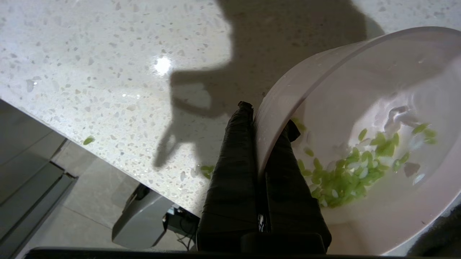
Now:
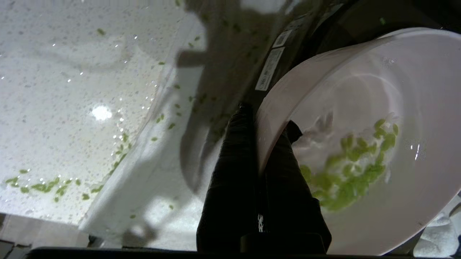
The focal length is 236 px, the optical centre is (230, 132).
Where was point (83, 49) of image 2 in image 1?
[391, 13]
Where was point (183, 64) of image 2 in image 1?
out of view
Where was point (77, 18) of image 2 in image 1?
out of view
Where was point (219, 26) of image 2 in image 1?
out of view
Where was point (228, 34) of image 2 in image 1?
out of view
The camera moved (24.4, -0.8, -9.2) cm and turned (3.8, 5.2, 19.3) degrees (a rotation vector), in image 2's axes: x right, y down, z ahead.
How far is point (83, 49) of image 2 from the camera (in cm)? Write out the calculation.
Same point in image 1: (391, 13)
Lens distortion: small
Without the rotation = (391, 13) rotated by (-3.8, -5.2, -19.3) degrees = (316, -2)
Parallax in x = 316 - 83 = 233 px
Pixels from centre = 316 - 230 = 86 px
Depth = (focal length × move right - pixels from centre × move ahead) / parallax = (236 × 24.4 - 86 × (-9.2)) / 233 = (5758.4 - (-791.2)) / 233 = 6549.6 / 233 = 28.1 cm
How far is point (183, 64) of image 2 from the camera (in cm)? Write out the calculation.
Same point in image 1: out of view, so can't triangulate
Depth by eye ≈ 32.3 cm
